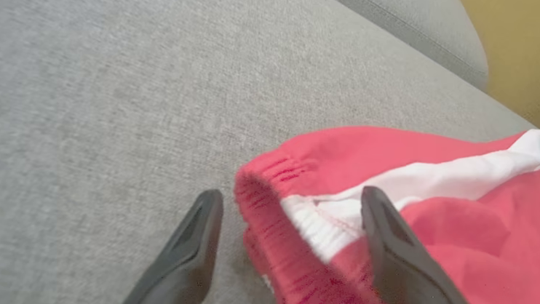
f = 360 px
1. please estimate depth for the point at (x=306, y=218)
About 9.8 cm
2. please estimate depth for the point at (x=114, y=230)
About 10.5 cm
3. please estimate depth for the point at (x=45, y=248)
About 9.5 cm
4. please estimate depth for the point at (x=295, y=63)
About 19.8 cm
